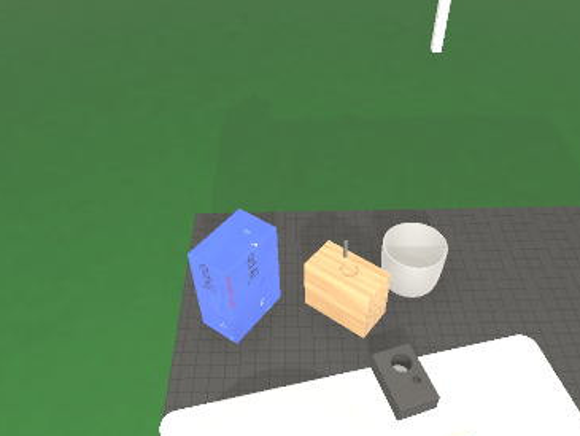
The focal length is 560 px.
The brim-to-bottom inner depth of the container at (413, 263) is 0.057 metres.
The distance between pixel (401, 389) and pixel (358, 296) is 0.109 metres.
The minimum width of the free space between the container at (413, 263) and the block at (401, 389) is 0.083 metres.
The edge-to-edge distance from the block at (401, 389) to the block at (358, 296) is 0.038 metres.
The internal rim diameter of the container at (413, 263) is 0.076 metres.
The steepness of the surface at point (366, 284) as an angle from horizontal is 0°.
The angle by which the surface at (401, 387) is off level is 1°.
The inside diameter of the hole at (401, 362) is 0.023 metres.
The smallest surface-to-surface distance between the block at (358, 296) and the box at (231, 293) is 0.032 metres.
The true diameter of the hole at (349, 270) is 0.021 metres.
